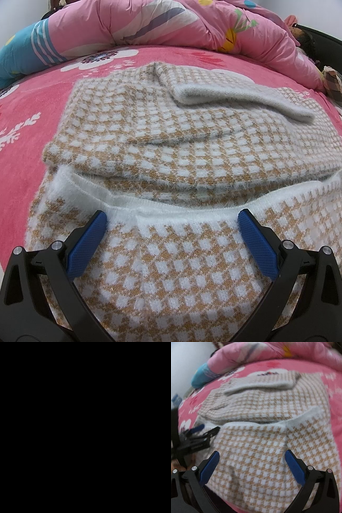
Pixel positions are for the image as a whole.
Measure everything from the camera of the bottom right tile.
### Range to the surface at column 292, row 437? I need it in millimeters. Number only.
124

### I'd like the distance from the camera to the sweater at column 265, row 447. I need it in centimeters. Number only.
13.1

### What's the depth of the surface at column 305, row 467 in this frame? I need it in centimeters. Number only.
6.6

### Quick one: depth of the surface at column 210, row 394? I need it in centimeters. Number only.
28.4

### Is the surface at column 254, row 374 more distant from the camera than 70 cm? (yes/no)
no

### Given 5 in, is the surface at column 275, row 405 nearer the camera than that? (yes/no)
no

